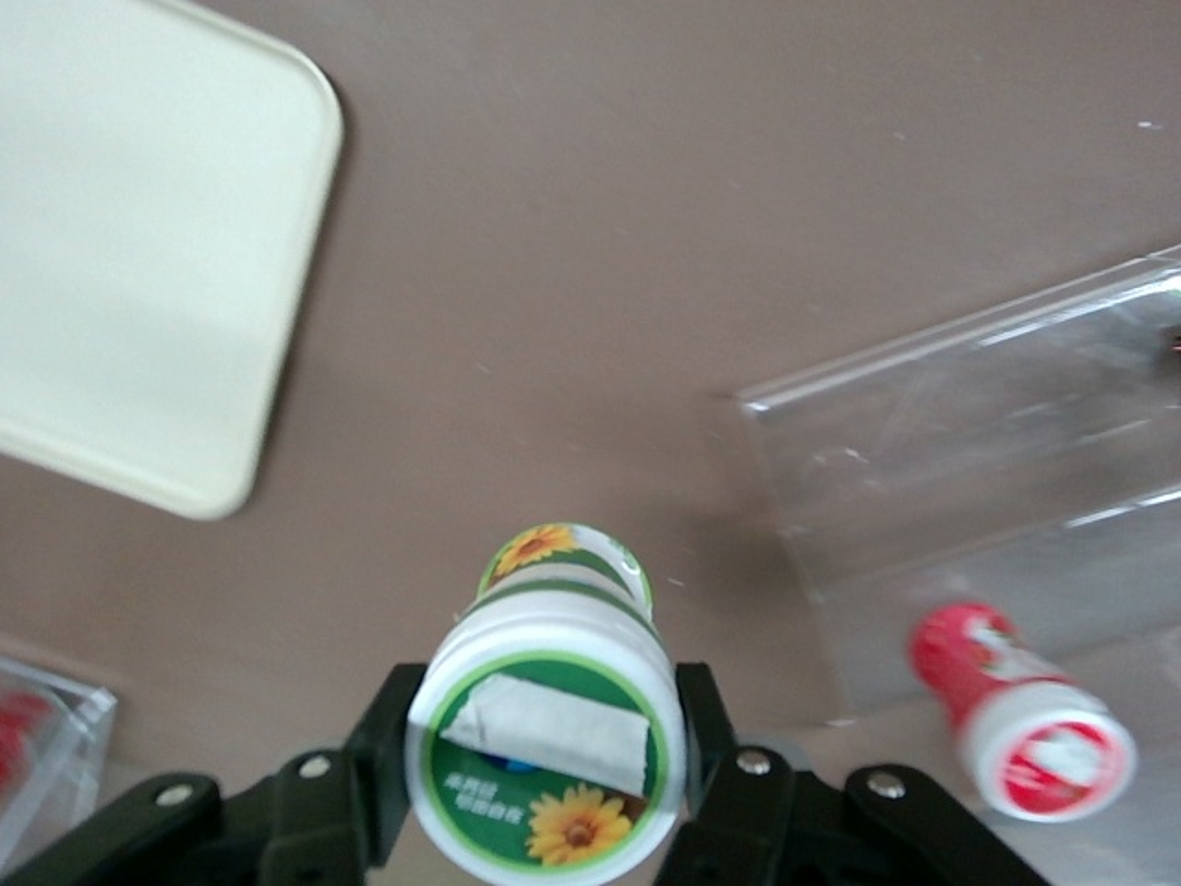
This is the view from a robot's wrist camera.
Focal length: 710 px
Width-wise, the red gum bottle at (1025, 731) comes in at 6 centimetres.
